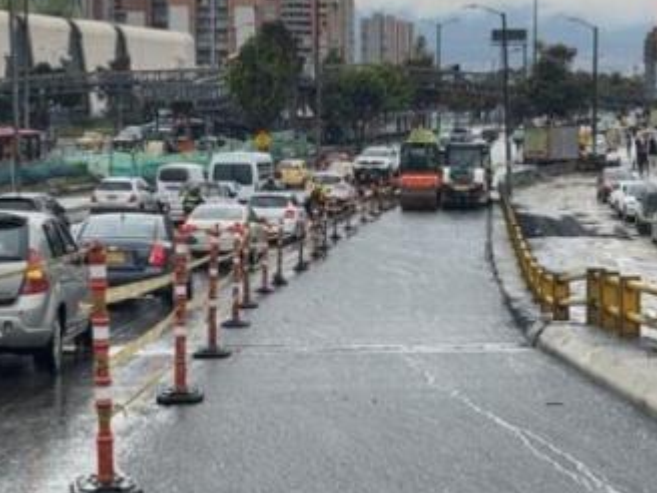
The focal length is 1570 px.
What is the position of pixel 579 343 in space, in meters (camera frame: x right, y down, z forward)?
(2.62, 1.01, 16.27)

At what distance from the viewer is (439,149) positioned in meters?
64.5

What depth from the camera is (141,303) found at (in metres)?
23.4

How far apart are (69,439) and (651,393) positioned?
4505mm

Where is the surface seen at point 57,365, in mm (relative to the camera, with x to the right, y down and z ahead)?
(-2514, 1106, 14728)

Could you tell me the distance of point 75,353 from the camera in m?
16.4

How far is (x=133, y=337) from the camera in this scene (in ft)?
62.2

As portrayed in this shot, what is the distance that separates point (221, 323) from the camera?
2089 centimetres

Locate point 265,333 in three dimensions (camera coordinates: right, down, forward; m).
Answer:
(-0.77, 1.08, 19.50)

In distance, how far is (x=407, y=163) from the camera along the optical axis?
63.6 metres

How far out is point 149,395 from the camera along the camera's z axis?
13.0 metres

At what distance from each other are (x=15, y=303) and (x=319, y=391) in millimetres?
3076

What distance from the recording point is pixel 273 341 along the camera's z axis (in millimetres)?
18400

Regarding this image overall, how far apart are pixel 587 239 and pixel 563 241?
1804 mm

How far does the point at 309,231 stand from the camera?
3884cm
